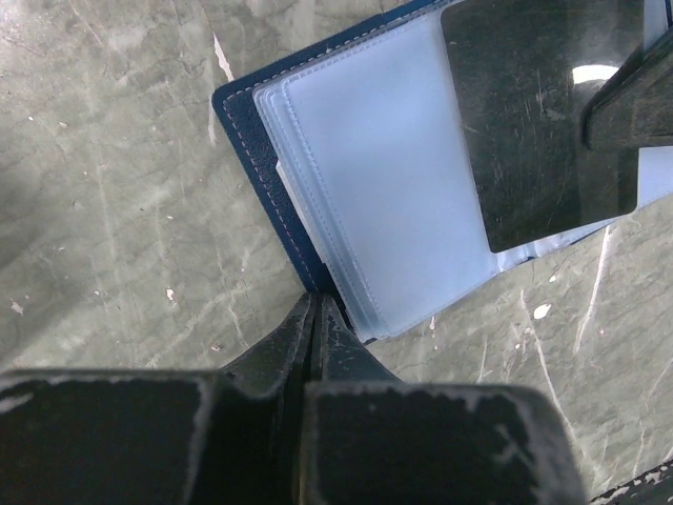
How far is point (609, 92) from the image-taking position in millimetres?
127

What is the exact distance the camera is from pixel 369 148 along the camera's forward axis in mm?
128

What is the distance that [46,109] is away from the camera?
0.117m

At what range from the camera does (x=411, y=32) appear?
0.121 m

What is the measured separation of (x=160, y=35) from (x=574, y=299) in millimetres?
188

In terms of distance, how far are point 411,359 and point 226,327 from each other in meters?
0.077

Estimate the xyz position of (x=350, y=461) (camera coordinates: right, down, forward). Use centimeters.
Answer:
(0.1, 1.5, 3.0)

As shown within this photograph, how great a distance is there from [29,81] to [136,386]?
121 mm

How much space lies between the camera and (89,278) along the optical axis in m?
0.134

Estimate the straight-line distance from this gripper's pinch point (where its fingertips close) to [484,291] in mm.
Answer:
64

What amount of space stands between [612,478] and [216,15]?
0.292 metres

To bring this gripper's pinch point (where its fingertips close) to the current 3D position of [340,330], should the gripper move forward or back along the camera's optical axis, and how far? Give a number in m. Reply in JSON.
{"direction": "back", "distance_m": 0.043}

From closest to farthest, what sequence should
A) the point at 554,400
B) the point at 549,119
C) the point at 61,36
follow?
the point at 61,36, the point at 549,119, the point at 554,400

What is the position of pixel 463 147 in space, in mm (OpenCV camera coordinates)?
(42, -36, 136)

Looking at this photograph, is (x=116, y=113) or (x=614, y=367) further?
(x=614, y=367)

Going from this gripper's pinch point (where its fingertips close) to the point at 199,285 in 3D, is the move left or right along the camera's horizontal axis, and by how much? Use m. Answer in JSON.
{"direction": "left", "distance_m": 0.048}

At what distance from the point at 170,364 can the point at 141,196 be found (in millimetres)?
61

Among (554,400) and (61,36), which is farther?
(554,400)

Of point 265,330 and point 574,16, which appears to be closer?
point 574,16

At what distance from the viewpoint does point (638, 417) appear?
0.709 feet

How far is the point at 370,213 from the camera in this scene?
135 mm

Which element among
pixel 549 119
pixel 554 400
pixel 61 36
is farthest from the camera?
pixel 554 400

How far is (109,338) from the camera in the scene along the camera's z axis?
0.462 feet

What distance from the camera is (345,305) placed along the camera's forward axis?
14.8cm

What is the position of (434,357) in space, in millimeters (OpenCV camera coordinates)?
(42, 43, 174)

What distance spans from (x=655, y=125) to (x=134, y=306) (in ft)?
0.575

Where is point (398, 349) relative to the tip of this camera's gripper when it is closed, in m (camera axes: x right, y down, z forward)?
(0.024, 0.020, 0.019)
